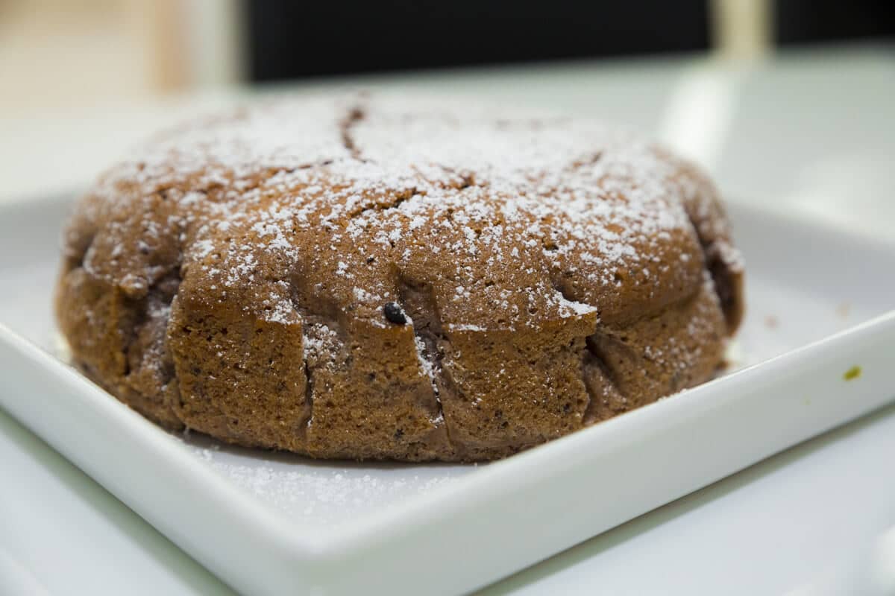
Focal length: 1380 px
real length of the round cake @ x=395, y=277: 7.7 inches.
